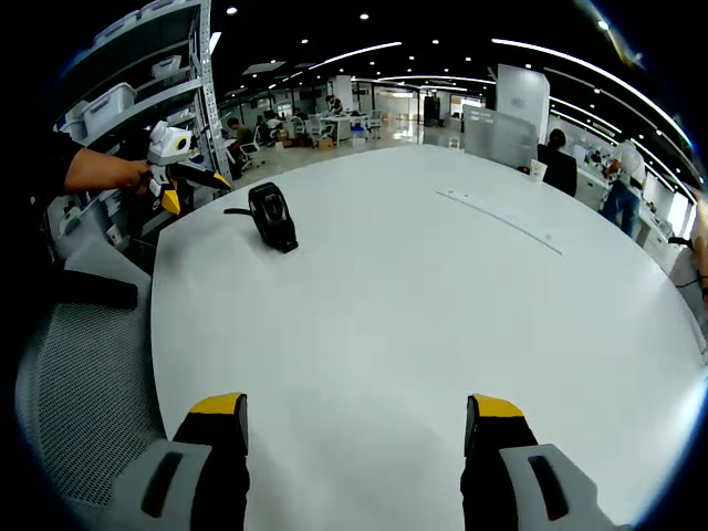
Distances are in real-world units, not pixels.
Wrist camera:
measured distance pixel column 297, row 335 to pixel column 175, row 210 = 269 mm.
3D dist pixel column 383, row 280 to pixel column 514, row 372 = 175 mm.
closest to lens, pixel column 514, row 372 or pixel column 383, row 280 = Pixel column 514, row 372.
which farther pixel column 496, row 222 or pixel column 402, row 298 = Pixel column 496, row 222.
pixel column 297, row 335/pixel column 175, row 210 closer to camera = Pixel column 297, row 335.
